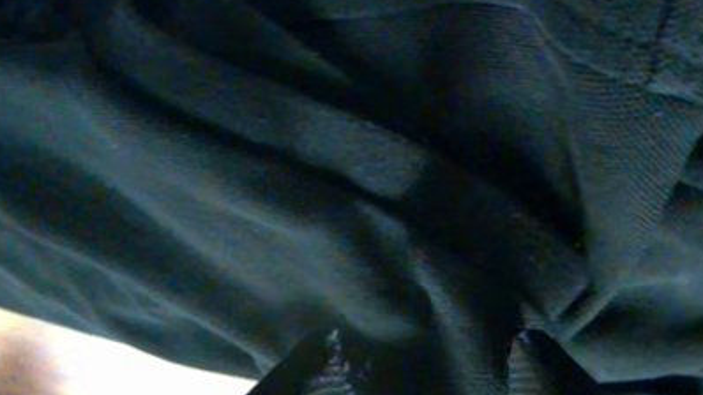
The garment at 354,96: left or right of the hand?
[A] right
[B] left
[B]
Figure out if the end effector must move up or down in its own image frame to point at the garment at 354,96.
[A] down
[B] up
[B]
